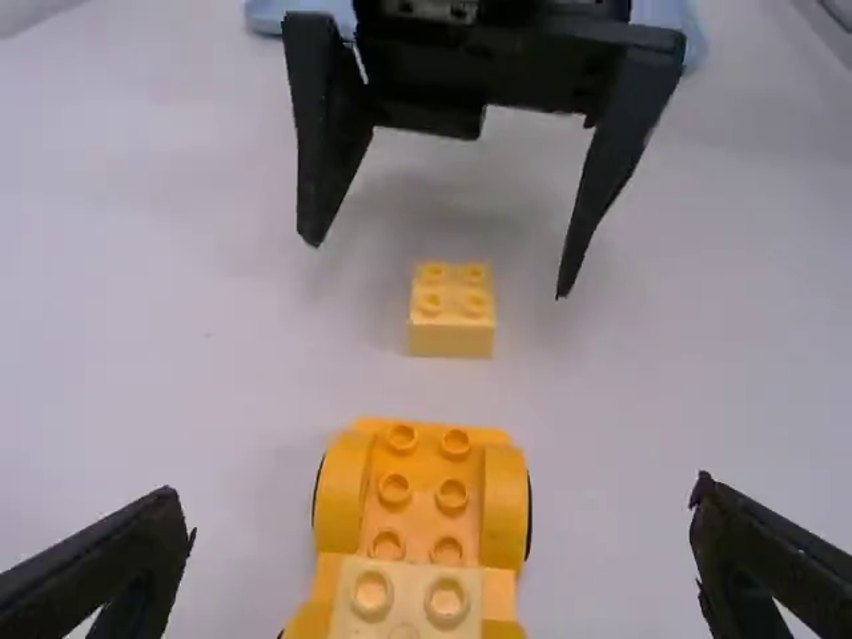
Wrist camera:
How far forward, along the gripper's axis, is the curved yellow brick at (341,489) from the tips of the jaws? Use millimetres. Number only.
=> 34
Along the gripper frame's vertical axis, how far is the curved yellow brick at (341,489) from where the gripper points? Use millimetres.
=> down 26
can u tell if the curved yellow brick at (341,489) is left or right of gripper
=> left
